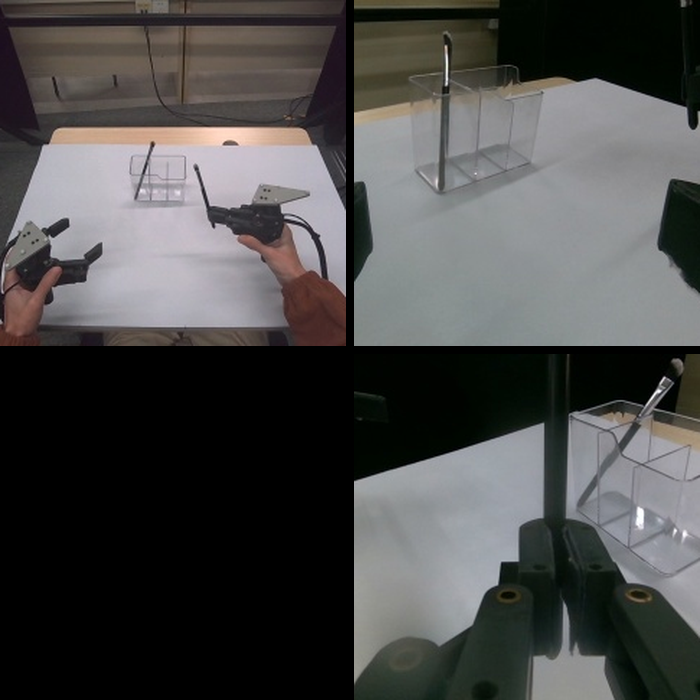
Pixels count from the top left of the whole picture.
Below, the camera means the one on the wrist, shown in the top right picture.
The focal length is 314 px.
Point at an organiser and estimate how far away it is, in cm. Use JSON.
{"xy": [478, 129], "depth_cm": 28.5}
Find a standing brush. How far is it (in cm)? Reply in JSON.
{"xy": [444, 108], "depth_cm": 26.0}
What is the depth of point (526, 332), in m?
0.194
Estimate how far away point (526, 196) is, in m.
0.314
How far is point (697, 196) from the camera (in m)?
0.078
